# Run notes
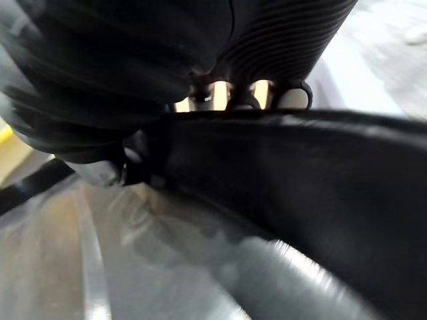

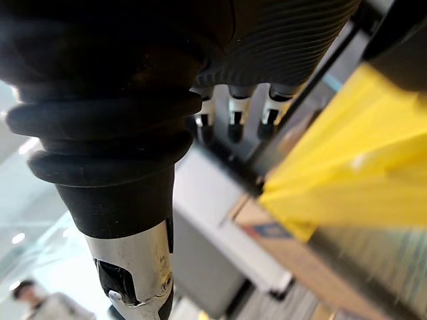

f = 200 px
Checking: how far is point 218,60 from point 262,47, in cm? 2.2cm
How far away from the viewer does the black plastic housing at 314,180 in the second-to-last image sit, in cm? 6.6cm
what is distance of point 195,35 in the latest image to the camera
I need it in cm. 5.5cm
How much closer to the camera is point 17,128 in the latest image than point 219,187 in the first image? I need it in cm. 5.5cm
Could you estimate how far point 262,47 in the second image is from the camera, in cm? 7.8cm
